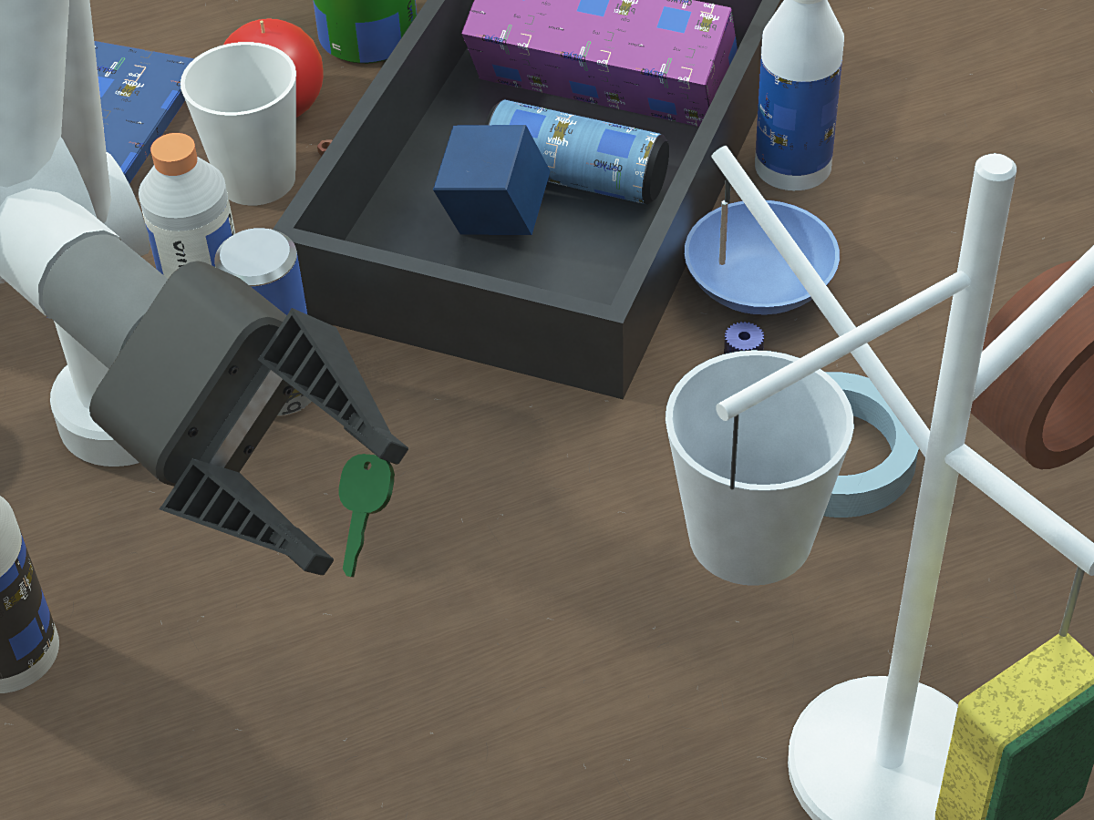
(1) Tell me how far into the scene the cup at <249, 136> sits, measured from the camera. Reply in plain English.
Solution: It's roughly 145 cm from the lens.
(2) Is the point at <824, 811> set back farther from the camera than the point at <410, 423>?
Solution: no
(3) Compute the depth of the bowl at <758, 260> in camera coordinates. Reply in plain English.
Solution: I'd estimate 145 cm.
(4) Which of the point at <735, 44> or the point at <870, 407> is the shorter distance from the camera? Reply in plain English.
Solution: the point at <870, 407>
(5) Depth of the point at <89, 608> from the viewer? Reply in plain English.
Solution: Close to 127 cm.
